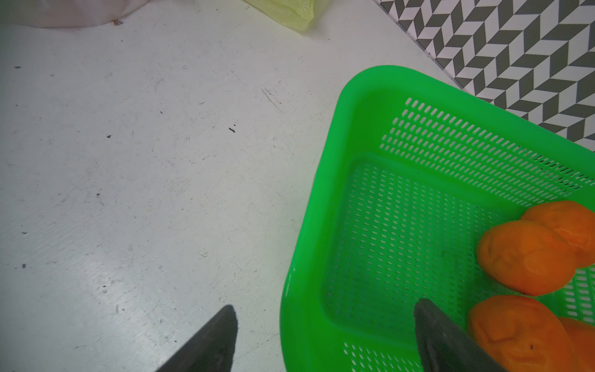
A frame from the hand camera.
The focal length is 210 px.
What two moves in the plane perpendicular to the gripper's axis would put the TCP in line with the yellow-green plastic bag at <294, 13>? Report lengths in inches. left: 1.2 and up: 7.0
Would the hand remain short of the yellow-green plastic bag following a 30in forward move along its axis? Reply YES or NO. NO.
To get my fingers lined up with the orange at <525, 256>, which way and how far do I move sideways? Report lengths in inches. right: 8.3
Please estimate how far the orange at <525, 256> lies ahead of the gripper tips along its pointing axis. Report lengths in inches. 3.9
